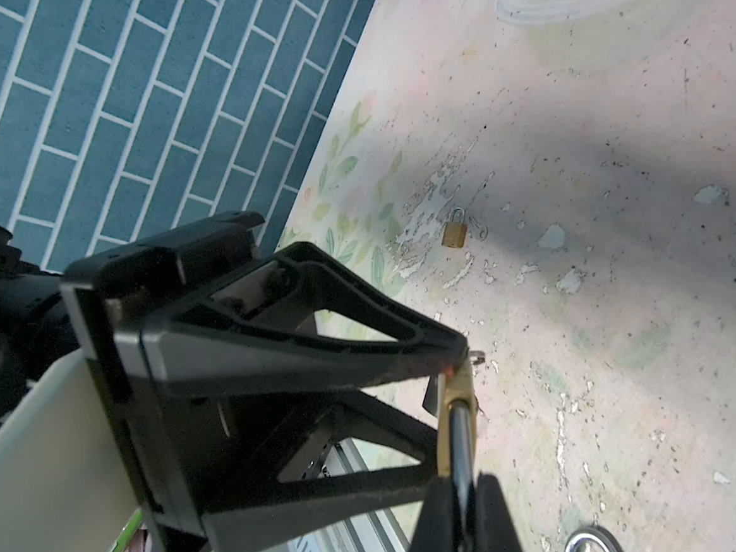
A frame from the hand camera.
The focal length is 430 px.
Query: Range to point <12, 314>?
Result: Around 7.4 in.
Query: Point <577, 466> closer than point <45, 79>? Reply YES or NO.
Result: YES.
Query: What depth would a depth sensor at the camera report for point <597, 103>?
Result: Around 10.8 in.
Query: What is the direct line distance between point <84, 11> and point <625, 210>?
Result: Around 25.9 in.
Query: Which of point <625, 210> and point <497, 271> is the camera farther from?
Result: Point <497, 271>.
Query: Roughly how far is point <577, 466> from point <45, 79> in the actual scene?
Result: Around 27.7 in.
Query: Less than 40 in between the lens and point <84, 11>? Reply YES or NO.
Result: YES.
